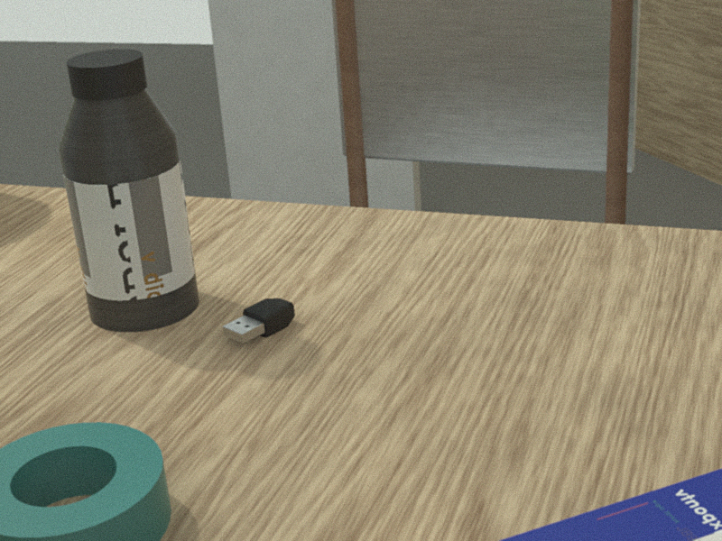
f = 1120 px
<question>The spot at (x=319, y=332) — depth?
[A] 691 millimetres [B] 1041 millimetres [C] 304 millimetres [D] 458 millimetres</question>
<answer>D</answer>
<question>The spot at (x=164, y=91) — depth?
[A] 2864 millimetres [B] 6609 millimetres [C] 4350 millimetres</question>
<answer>C</answer>
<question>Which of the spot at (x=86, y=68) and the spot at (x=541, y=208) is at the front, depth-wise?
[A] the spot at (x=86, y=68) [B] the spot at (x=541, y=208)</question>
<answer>A</answer>
